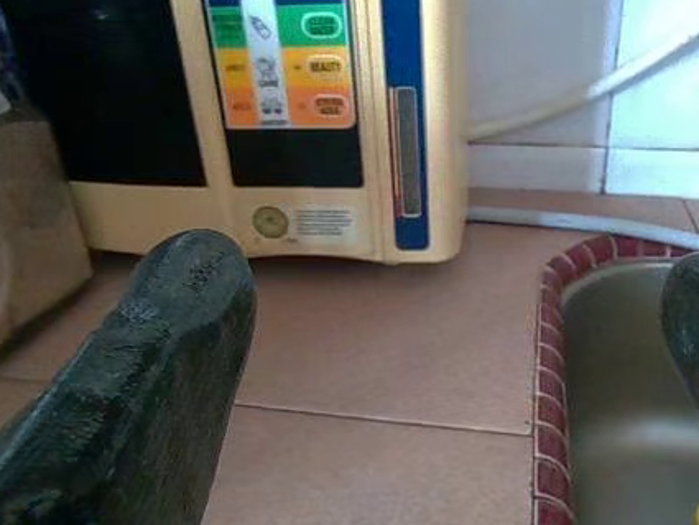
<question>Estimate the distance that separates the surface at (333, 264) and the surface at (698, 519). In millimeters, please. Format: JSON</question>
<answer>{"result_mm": 254}</answer>
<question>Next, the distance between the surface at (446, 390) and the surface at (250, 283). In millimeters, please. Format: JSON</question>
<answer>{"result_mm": 220}</answer>
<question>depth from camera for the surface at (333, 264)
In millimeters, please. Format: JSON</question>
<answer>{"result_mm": 408}</answer>
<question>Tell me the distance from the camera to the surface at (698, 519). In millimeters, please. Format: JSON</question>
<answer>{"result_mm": 348}</answer>
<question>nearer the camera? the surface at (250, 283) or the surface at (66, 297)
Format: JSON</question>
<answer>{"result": "surface at (250, 283)"}</answer>
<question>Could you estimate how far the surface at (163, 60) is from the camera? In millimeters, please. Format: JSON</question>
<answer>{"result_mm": 338}</answer>
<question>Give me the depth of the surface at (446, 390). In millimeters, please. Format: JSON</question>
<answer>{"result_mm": 302}</answer>
